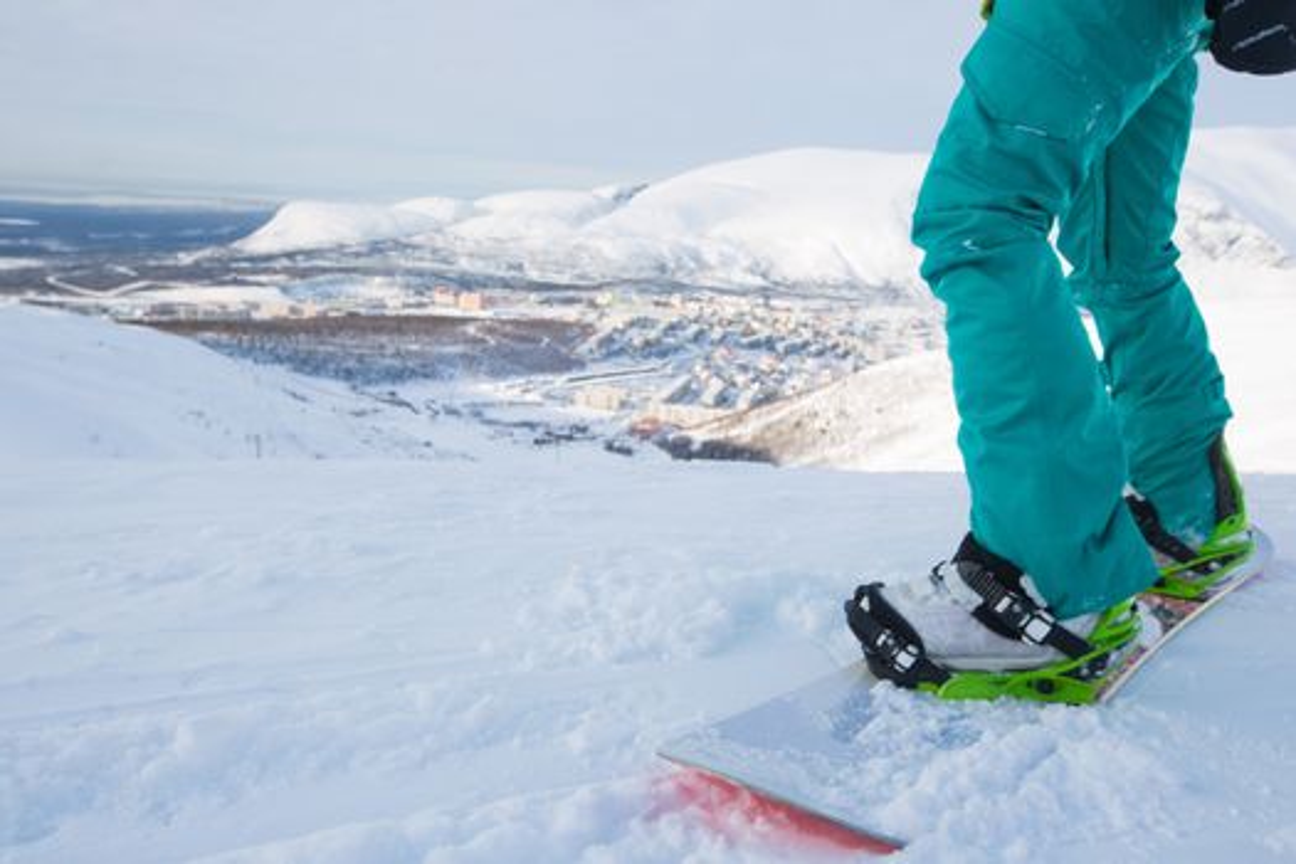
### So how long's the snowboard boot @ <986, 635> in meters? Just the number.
0.33

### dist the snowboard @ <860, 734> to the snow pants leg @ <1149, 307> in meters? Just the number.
0.91

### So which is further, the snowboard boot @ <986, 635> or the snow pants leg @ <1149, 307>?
snow pants leg

